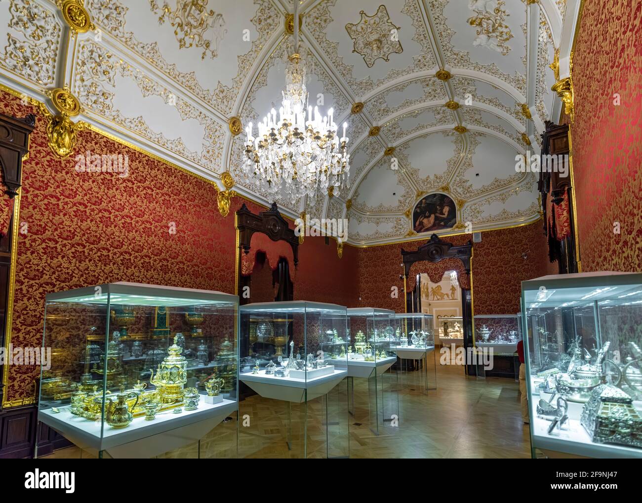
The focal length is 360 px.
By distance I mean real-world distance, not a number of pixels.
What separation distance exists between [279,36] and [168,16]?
92.8 inches

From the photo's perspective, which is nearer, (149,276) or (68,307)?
(68,307)

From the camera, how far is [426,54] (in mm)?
8625

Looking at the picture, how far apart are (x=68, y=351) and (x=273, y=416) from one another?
426 cm

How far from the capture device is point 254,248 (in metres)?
9.13

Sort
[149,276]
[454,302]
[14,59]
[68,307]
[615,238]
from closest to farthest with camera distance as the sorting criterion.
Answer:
[615,238] → [68,307] → [14,59] → [149,276] → [454,302]

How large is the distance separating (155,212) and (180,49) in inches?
118

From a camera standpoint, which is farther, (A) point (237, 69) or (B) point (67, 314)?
(A) point (237, 69)

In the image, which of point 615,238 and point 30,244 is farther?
point 30,244

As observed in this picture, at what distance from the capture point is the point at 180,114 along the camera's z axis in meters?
7.24

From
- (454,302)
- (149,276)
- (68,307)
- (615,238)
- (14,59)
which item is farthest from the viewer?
(454,302)

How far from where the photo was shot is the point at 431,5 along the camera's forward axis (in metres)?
7.27

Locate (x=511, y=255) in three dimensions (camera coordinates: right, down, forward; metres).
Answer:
(6.41, 0.12, 12.11)

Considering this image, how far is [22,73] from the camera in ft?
16.1

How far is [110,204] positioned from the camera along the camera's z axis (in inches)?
237

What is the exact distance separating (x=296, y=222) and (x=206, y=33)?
224 inches

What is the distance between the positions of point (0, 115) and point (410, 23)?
24.7 ft

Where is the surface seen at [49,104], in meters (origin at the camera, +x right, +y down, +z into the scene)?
(-3.96, -2.13, 5.23)

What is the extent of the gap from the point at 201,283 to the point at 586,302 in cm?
680

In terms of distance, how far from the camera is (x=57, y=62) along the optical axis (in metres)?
5.25

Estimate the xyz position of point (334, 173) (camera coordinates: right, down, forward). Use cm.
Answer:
(25, -143, 662)

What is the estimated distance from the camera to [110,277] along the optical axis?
5867mm

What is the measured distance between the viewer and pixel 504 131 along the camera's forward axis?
11.0 metres
